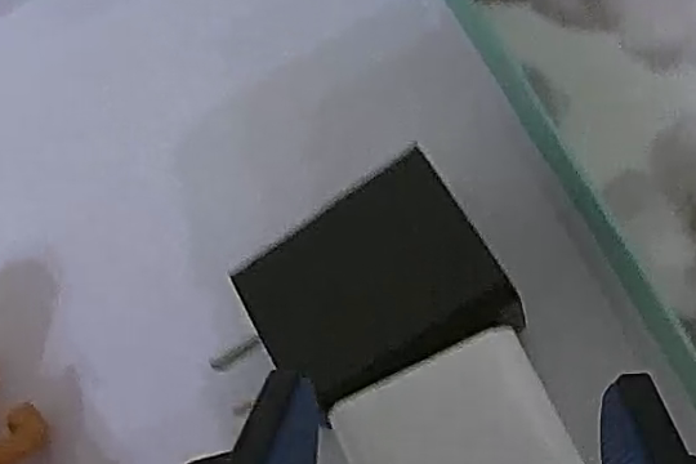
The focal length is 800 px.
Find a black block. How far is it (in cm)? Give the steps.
Pixel: (383, 277)
Opposite edges: (274, 363), (476, 232)
Size in the image = √((476 − 274)² + (363 − 232)²) = 241 px
Actual size ≈ 5.0 cm
Distance from the camera = focal length × actual size ÷ size in the image = 800 × 5.0 ÷ 241 = 16.6 cm
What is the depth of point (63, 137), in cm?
22.1
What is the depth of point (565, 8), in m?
0.222
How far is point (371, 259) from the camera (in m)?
0.163
